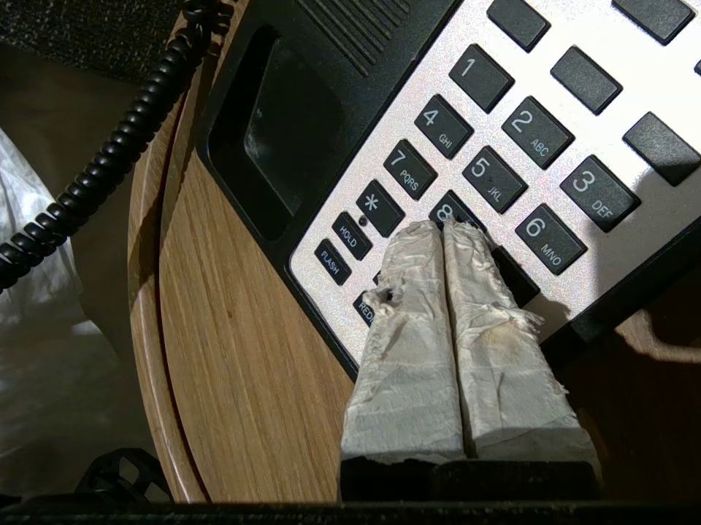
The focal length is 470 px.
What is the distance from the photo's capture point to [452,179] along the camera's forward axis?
123 millimetres

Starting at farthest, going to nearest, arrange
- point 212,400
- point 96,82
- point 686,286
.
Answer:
point 96,82 > point 212,400 > point 686,286

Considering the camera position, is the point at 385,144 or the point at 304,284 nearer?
the point at 385,144

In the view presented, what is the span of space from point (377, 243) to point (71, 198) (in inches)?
6.35

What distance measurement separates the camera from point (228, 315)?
0.24m

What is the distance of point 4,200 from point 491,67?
1.323 feet

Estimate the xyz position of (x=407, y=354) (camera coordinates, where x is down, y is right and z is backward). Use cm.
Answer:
(1.6, 1.0, -8.1)

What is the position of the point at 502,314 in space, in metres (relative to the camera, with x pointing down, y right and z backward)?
(0.010, 0.029, -0.087)

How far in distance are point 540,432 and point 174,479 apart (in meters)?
0.25

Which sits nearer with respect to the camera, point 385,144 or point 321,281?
point 385,144

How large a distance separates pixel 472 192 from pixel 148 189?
201 millimetres

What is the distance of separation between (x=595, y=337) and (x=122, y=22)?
0.40 m

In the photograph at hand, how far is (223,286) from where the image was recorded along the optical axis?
0.24 meters

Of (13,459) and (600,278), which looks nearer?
(600,278)

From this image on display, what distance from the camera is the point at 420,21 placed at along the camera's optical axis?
0.12 metres

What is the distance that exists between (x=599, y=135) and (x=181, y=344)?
230mm

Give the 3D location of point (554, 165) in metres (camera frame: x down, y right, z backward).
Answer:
(-0.023, 0.047, -0.105)

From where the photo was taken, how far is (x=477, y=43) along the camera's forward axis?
0.370 feet

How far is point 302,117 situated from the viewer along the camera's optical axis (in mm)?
167

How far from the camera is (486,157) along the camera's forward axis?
0.375ft

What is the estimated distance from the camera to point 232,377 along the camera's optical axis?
23.9 cm

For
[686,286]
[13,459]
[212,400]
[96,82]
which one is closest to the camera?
[686,286]

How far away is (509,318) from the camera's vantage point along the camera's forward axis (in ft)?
0.28
